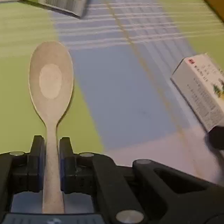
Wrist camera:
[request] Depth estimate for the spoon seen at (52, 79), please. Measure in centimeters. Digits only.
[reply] 19.5
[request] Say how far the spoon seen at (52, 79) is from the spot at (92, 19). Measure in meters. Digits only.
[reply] 0.094
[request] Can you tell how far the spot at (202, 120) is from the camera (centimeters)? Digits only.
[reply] 22.4
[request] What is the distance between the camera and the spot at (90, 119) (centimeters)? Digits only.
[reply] 19.6
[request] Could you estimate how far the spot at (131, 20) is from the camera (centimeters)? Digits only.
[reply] 27.2
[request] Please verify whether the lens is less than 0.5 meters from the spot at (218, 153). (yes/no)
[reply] yes
